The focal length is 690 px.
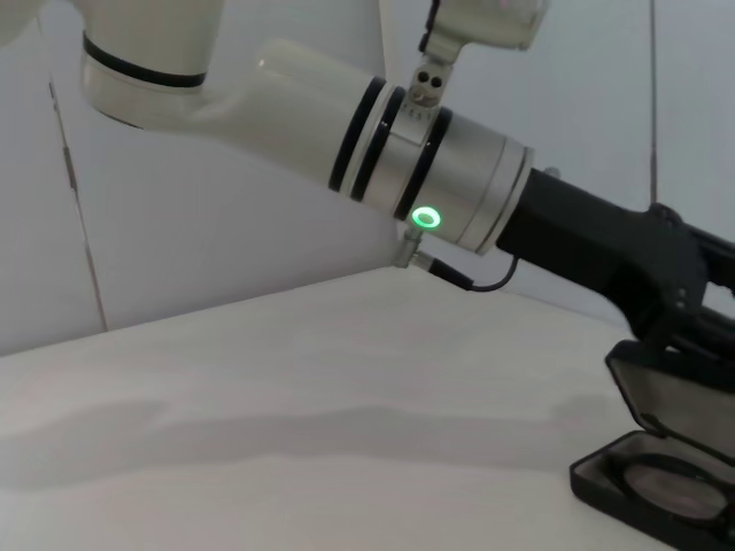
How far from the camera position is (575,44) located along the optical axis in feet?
2.03

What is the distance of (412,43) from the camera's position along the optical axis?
793 millimetres

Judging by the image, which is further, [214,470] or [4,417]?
[4,417]

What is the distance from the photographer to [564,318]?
68.0 cm

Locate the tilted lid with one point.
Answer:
(666, 396)

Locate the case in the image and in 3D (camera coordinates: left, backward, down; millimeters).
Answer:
(597, 488), at (-124, -392, 118)

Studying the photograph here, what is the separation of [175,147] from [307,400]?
34.9 cm

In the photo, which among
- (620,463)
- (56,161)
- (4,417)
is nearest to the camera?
(620,463)

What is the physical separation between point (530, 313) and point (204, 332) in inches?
13.17

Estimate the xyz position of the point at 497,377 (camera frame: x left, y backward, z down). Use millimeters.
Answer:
(-100, -567, 81)

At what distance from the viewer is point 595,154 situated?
24.73 inches

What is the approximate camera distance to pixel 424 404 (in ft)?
1.74

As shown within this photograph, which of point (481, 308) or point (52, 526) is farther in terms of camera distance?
point (481, 308)

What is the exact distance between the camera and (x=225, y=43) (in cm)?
75.3

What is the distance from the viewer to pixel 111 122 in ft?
2.35

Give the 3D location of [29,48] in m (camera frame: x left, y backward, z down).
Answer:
(0.330, -0.669, -0.218)

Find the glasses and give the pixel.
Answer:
(660, 483)

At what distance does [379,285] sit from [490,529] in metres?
0.47

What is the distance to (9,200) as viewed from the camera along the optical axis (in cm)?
68.9

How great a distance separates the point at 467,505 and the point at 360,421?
0.418ft
